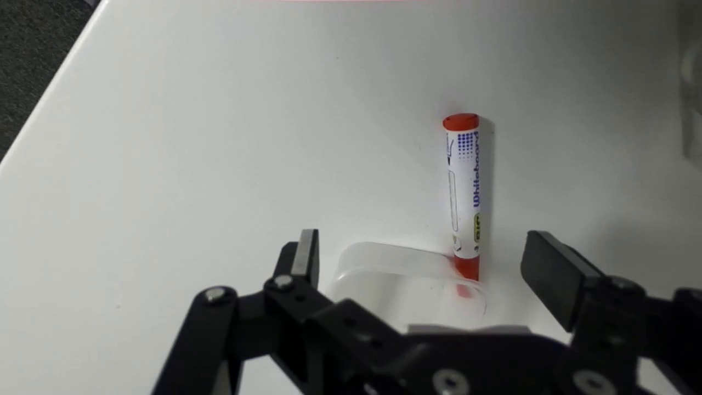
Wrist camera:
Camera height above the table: 24.8 cm
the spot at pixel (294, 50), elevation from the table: 0.0 cm
